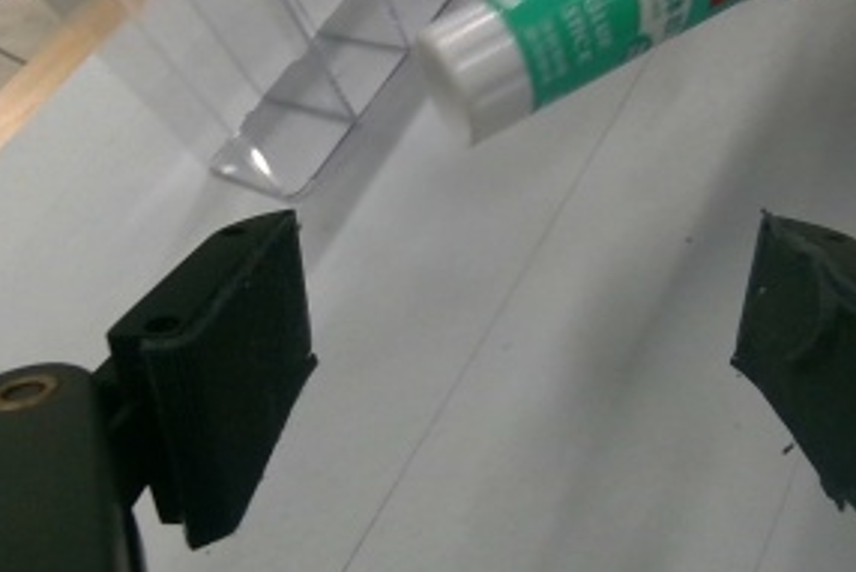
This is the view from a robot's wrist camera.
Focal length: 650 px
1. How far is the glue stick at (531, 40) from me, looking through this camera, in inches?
4.8 inches
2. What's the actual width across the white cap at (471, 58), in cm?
1.9 centimeters
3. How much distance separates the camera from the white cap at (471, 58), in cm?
12.0 centimeters
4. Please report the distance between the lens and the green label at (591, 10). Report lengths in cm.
12.4 centimeters
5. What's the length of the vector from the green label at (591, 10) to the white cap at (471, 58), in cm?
2.6 centimeters
